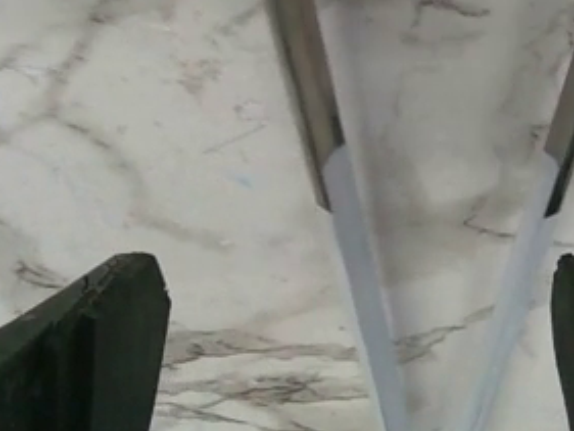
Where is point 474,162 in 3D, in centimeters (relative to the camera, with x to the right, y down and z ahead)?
(4.4, -1.2, 20.3)

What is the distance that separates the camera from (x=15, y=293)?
0.255m

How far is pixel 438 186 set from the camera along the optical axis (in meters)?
0.210

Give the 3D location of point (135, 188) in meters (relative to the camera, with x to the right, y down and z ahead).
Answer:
(-0.036, -0.007, 0.222)

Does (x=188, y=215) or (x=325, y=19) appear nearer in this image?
(x=325, y=19)

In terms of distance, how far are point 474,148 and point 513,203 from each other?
0.066 ft

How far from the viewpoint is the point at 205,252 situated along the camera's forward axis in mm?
235

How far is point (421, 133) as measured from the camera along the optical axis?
0.200 meters

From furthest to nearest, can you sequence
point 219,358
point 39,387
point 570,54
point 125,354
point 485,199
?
point 219,358 → point 485,199 → point 570,54 → point 125,354 → point 39,387

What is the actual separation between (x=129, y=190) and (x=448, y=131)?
80mm

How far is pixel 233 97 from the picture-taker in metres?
0.199

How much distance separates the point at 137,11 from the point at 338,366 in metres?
0.124

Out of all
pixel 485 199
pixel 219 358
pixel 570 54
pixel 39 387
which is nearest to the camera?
pixel 39 387

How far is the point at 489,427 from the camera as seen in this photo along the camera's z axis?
0.909 ft

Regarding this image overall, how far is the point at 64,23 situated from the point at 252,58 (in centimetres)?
4.0

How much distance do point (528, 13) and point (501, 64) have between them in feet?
0.045

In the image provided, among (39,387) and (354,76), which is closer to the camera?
(39,387)

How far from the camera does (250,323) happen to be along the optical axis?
0.254 m

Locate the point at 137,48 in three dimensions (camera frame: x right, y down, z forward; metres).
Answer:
(-0.031, -0.036, 0.192)

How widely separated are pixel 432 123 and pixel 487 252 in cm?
4.4

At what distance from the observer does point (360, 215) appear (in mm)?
219

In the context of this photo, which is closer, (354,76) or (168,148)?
(354,76)

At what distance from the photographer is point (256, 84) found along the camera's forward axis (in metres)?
0.195
